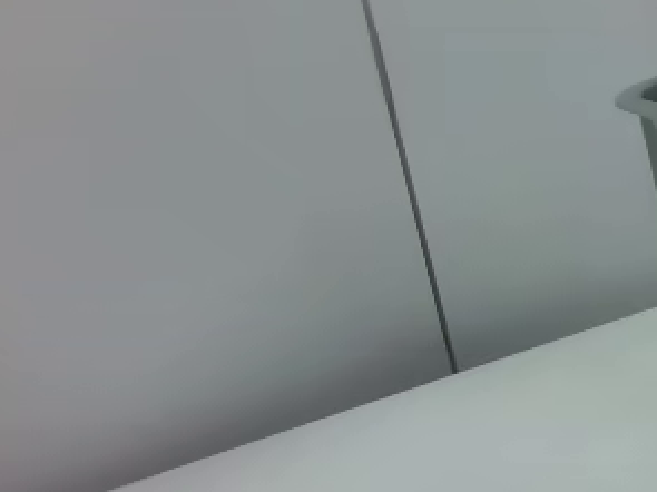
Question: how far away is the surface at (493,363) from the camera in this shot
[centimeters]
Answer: Roughly 85.4 cm.

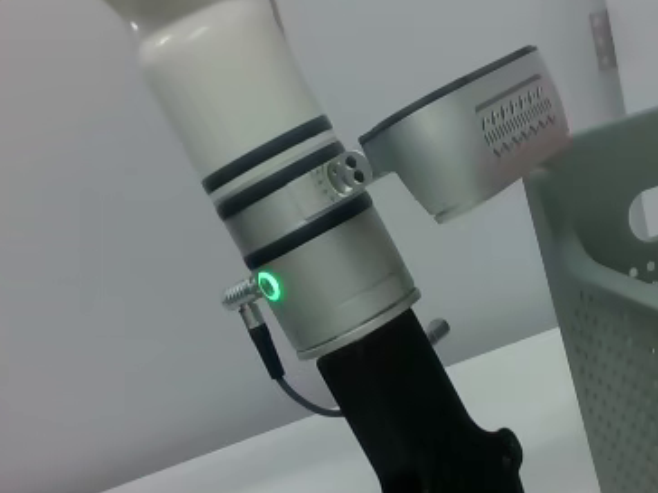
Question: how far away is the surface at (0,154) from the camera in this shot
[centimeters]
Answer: Roughly 80.8 cm.

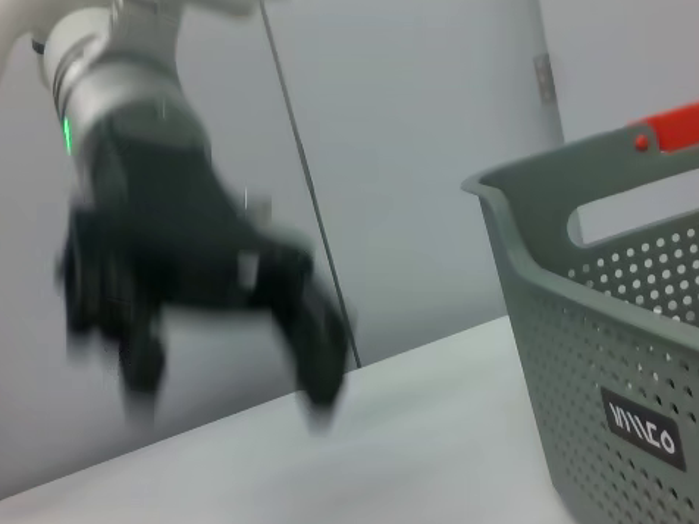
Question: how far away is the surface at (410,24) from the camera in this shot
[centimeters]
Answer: Roughly 83.8 cm.

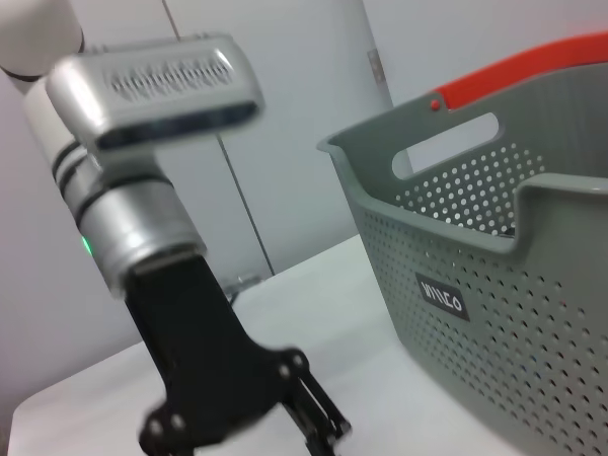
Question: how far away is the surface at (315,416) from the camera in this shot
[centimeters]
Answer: Roughly 32.7 cm.

